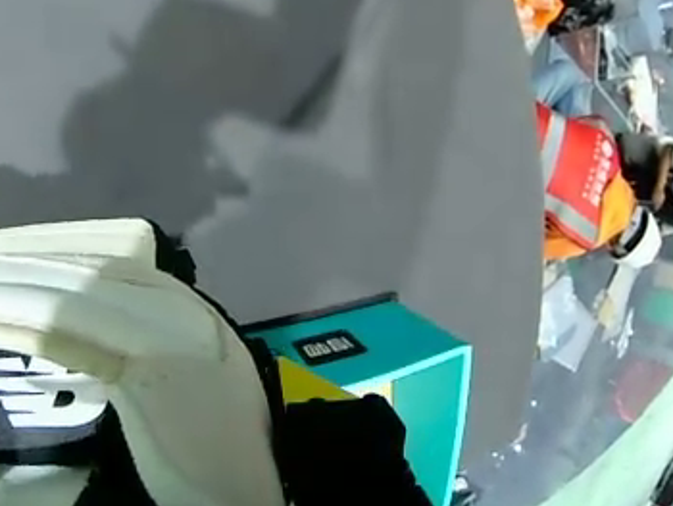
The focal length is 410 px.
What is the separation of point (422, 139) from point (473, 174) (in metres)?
0.09

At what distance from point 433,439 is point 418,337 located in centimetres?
13.7

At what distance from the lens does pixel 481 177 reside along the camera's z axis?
1.619 ft

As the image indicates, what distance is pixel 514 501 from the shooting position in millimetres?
2191

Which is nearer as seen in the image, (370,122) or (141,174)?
(141,174)

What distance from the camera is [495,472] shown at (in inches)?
78.31

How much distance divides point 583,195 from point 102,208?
3.975ft

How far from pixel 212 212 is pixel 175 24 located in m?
0.19

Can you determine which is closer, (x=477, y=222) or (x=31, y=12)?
(x=31, y=12)

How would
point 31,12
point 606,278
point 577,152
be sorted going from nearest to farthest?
point 31,12, point 577,152, point 606,278

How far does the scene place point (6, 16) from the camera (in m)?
0.25

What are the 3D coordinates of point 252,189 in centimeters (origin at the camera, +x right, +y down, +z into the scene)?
(-8.1, -6.1, 38.5)

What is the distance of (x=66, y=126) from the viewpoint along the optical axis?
0.995 ft

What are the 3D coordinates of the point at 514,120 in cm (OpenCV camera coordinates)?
(25.1, -17.3, 50.3)

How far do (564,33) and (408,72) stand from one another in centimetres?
168.4

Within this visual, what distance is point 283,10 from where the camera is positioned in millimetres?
361

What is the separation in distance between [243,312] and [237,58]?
0.26 meters

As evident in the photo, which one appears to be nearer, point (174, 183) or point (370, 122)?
point (174, 183)

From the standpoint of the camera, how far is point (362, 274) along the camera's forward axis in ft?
1.48

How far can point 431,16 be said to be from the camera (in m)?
0.43

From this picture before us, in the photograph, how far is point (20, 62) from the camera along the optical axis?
269 mm

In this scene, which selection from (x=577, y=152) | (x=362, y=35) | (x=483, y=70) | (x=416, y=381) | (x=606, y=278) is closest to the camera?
(x=362, y=35)

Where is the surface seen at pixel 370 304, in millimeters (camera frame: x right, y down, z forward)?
(39, 59, 460)
